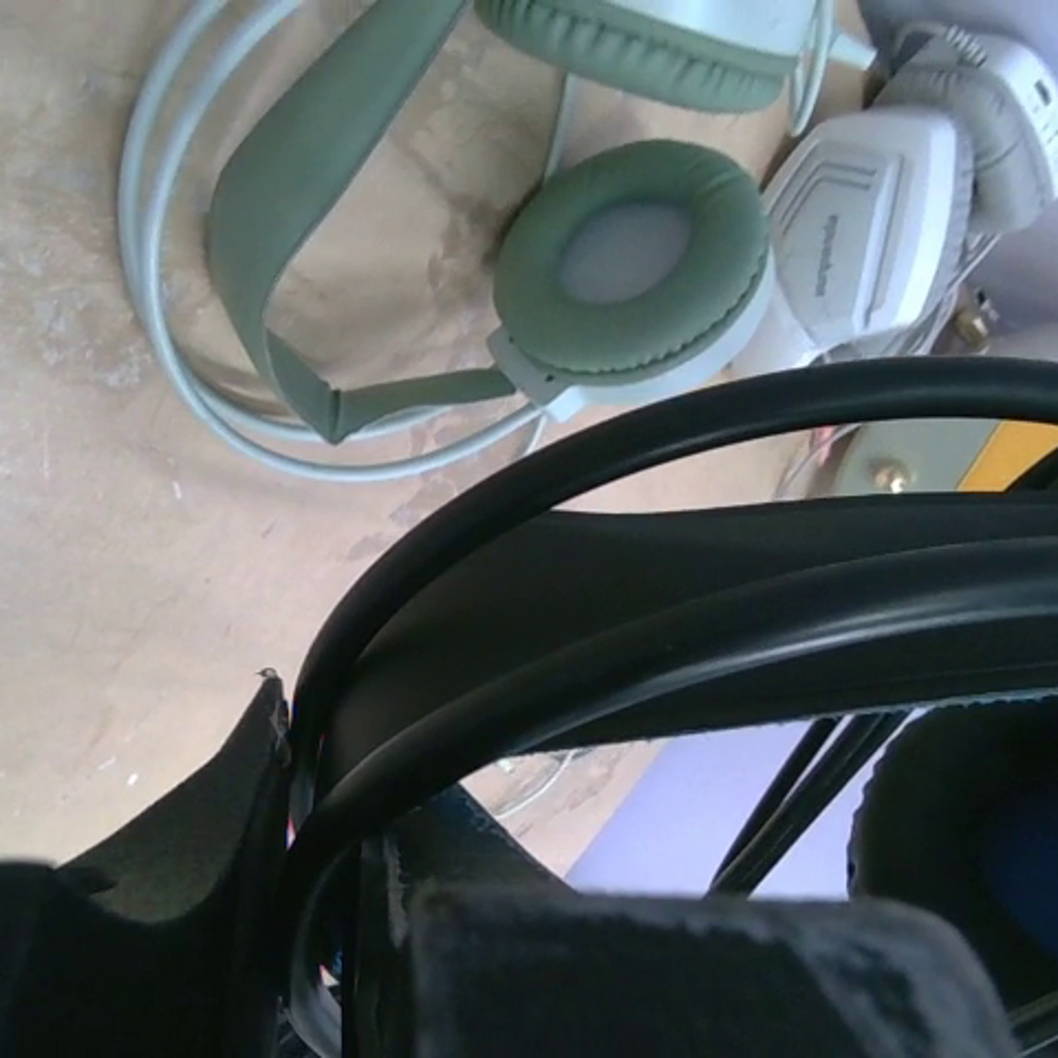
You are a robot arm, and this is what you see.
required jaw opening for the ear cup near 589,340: 9.9 centimetres
